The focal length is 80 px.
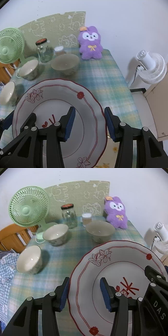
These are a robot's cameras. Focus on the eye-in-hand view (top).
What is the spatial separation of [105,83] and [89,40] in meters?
0.25

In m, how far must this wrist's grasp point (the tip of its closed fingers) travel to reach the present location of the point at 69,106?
0.04

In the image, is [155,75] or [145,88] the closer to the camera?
[155,75]

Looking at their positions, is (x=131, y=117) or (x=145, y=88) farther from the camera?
(x=145, y=88)

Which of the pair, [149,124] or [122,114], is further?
[149,124]

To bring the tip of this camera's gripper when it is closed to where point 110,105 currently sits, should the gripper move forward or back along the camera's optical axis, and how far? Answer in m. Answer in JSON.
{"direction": "forward", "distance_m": 0.151}

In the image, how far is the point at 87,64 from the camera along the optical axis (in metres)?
0.42

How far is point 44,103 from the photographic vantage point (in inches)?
5.66

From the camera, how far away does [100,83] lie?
13.59 inches

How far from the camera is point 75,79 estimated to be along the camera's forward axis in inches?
14.11

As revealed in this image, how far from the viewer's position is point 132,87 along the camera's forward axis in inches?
41.36

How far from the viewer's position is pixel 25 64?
1.155 feet

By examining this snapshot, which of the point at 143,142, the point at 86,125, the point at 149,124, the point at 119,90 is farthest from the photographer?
the point at 149,124

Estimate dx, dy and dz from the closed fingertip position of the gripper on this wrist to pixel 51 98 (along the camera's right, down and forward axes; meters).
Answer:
(-0.075, -0.016, 0.020)

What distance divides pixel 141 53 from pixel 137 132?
0.60 meters

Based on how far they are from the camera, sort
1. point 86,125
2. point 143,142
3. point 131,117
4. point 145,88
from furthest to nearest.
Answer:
point 145,88 → point 131,117 → point 86,125 → point 143,142

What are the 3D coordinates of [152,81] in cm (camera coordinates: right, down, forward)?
(51.2, -3.1, 43.6)

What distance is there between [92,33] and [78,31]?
110mm

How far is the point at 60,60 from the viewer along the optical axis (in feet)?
1.20

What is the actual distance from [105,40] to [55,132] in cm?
60.5

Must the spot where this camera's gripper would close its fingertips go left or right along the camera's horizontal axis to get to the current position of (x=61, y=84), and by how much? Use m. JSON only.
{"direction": "left", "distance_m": 0.050}

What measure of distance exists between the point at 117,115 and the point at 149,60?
0.48 meters

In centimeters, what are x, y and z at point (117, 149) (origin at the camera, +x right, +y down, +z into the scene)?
(9.4, 19.0, 15.7)

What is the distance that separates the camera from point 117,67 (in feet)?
1.36

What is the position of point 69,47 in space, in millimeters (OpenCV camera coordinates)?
(-108, -271, 537)

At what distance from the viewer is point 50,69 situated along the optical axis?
0.41 m

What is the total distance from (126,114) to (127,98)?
7.1 centimetres
